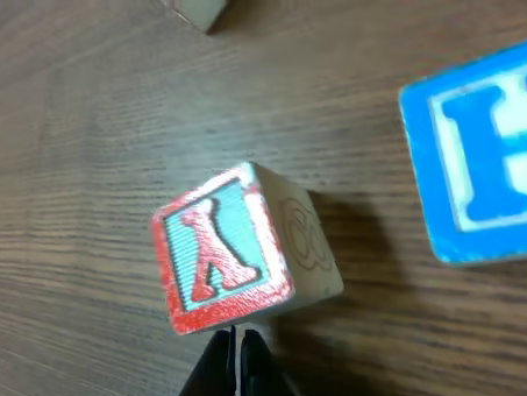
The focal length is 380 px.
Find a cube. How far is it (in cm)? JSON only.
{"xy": [247, 266], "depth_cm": 7.3}
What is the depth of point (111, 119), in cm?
15.3
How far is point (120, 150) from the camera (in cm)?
14.7
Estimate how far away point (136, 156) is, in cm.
14.2
